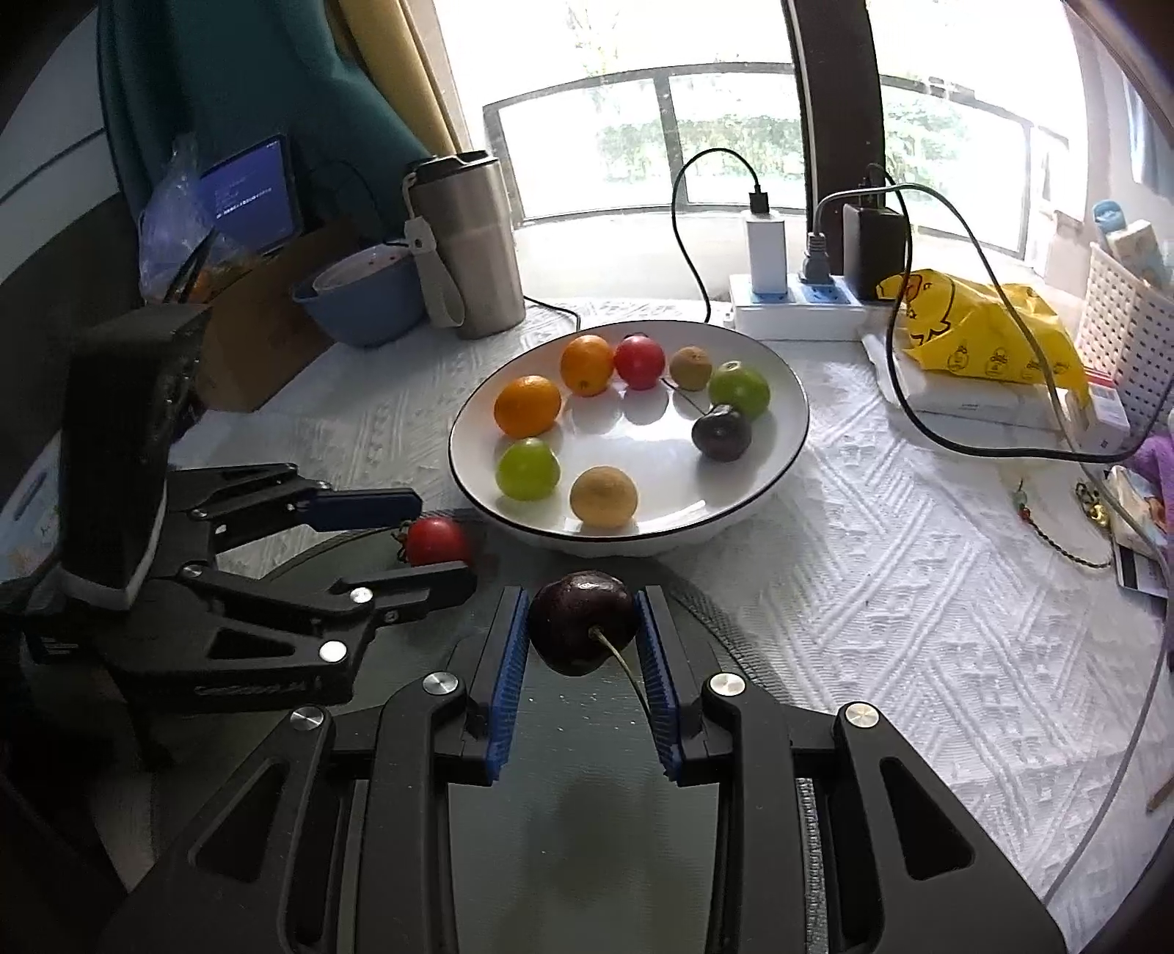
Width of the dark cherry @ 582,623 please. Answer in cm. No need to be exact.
3 cm
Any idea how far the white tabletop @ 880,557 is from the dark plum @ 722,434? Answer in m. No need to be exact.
0.09 m
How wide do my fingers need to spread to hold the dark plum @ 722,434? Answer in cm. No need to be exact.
3 cm
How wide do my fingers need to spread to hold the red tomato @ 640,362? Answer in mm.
30 mm
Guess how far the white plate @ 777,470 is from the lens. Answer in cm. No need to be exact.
16 cm
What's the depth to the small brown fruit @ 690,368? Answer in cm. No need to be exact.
24 cm
